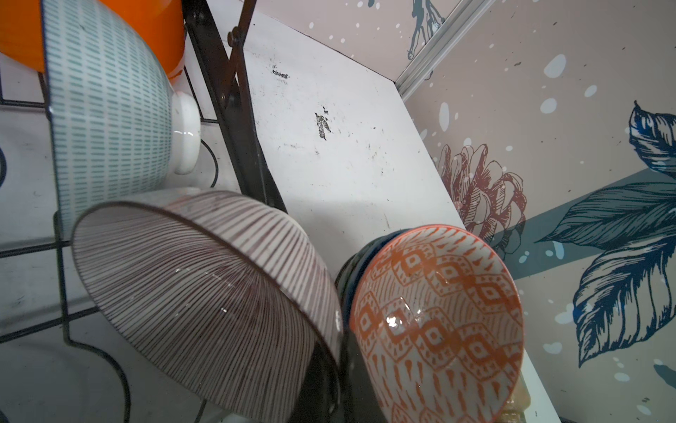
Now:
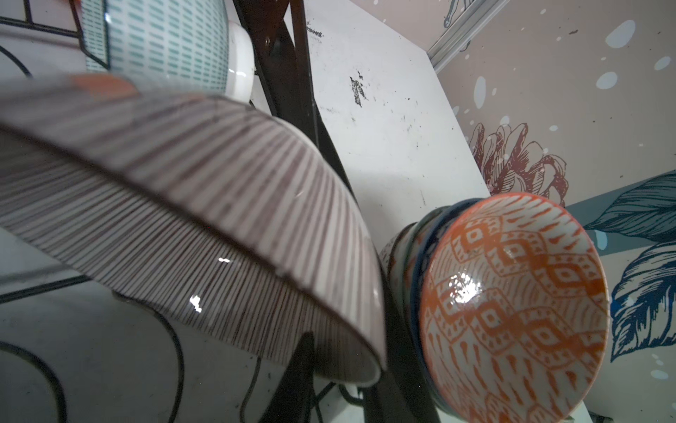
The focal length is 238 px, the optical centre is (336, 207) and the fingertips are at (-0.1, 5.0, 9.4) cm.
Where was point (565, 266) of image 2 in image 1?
[488, 285]
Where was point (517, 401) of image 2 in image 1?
[449, 413]
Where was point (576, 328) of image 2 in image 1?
[501, 341]
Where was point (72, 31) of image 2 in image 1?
[40, 103]
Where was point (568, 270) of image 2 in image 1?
[491, 288]
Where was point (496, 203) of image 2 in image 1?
[418, 234]
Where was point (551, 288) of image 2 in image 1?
[481, 305]
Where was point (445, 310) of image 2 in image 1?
[391, 331]
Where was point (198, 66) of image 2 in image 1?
[138, 144]
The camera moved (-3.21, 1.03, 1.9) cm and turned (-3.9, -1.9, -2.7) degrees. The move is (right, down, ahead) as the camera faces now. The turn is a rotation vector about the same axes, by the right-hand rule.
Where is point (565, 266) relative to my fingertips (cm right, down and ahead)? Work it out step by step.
Same point in image 1: (488, 285)
Lens distortion: small
With the camera's turn undone = (488, 285) rotated by (3.9, 1.9, 2.7) degrees = (492, 276)
Shift in x = 492 - 565 = -73 px
Pixels from centre = 492 - 336 = 156 px
Depth = (focal length · move right - pixels from centre · move ahead) / shift = (238 · (-3.21) - 156 · 1.9) / (-73) = (-763.98 - 296.4) / (-73) = -1060.38 / (-73) = 14.5 cm
Right of the camera ≈ 14.0 cm
Down from the camera ≈ 3.3 cm
Offset = (right, down, depth) - fingertips = (14.0, 3.3, 14.5) - (-0.1, 5.0, 9.4) = (14.1, -1.7, 5.1) cm
Between the fingers? no
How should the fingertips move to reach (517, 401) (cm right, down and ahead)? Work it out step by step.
Same point in image 1: (449, 413)
Lens distortion: small
With the camera's turn undone = (449, 413) rotated by (3.9, 1.9, 2.7) degrees = (443, 394)
Shift in x = 443 - 517 = -74 px
Pixels from centre = 443 - 336 = 107 px
Depth = (focal length · move right - pixels from centre · move ahead) / shift = (238 · (-3.21) - 107 · 1.9) / (-74) = (-763.98 - 203.3) / (-74) = -967.28 / (-74) = 13.1 cm
Right of the camera ≈ 10.0 cm
Down from the camera ≈ 10.0 cm
Offset = (right, down, depth) - fingertips = (10.0, 10.0, 13.1) - (-0.1, 5.0, 9.4) = (10.1, 5.0, 3.7) cm
Between the fingers? no
